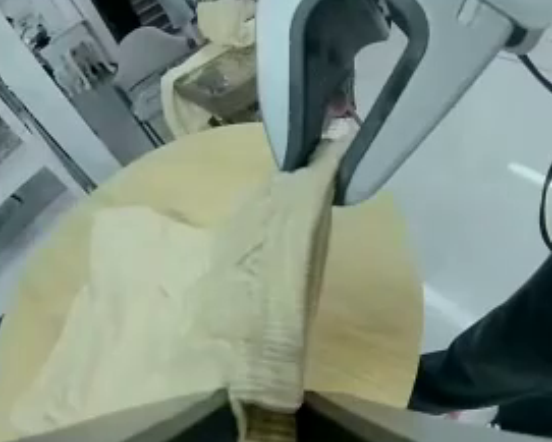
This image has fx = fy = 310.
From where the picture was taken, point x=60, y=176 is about 136.6 centimeters away.
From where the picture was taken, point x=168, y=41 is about 161.5 centimeters away.
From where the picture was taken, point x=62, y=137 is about 164.7 centimeters away.
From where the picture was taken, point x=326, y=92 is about 14.3 centimeters away.
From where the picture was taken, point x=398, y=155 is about 11.9 centimeters away.
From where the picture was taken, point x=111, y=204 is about 50.1 centimeters away.
